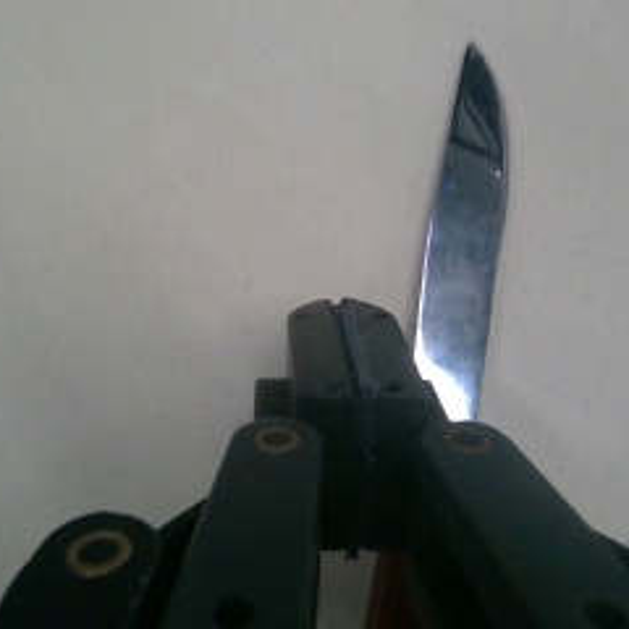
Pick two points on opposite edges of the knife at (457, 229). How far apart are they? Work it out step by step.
Real size ≈ 1.6 cm
Opposite edges: (429, 226), (502, 236)
Size in the image = √((502 − 429)² + (236 − 226)²) = 74 px
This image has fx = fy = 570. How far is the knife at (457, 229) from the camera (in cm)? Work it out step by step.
Depth = focal length × real size ÷ size in the image = 570 × 1.6 ÷ 74 = 12.3 cm
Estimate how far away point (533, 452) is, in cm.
11.2
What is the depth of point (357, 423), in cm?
7.7
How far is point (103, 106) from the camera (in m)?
0.15
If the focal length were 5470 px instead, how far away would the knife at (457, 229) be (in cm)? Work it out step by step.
Depth = focal length × real size ÷ size in the image = 5470 × 1.6 ÷ 74 = 118.3 cm
